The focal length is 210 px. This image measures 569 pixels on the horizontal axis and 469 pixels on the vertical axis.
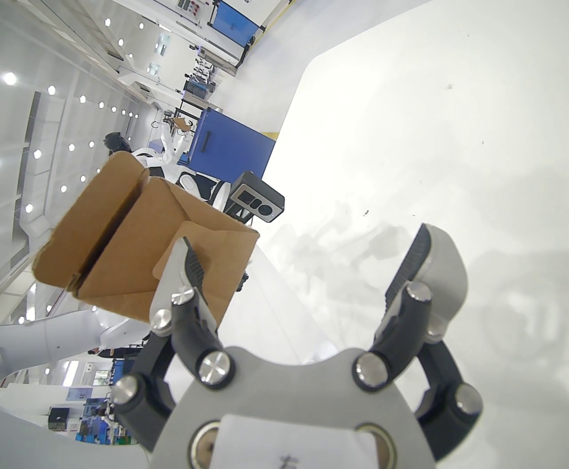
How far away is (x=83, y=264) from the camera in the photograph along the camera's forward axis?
0.109m

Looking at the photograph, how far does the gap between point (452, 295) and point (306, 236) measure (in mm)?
376

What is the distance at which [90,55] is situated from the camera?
4106 millimetres

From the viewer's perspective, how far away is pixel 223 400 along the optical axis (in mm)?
50

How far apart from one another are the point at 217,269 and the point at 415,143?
315 millimetres

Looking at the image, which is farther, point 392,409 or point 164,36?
point 164,36

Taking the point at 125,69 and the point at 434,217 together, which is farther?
the point at 125,69

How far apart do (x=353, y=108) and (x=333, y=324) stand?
1.354 ft

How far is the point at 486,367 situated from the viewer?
0.604ft

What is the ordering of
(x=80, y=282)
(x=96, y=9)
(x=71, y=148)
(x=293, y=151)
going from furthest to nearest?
(x=71, y=148) → (x=96, y=9) → (x=293, y=151) → (x=80, y=282)

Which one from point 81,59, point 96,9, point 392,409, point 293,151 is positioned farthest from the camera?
point 81,59

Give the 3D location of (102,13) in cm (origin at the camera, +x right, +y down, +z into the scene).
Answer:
(-397.4, -431.3, 383.4)

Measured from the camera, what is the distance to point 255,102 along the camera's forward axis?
3.281m

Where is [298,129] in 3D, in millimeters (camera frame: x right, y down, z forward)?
(21, -260, 600)

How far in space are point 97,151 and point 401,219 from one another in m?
7.125

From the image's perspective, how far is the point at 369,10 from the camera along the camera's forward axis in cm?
158.0

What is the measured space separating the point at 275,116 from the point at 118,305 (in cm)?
265.4

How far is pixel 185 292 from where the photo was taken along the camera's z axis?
3.41 inches

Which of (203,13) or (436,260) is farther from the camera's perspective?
(203,13)

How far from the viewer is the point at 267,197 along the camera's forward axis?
275mm

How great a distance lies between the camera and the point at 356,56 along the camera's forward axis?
0.476 m

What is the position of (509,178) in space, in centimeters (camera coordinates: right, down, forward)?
(22.2, -4.4, 21.1)

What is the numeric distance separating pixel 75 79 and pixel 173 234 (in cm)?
708.5
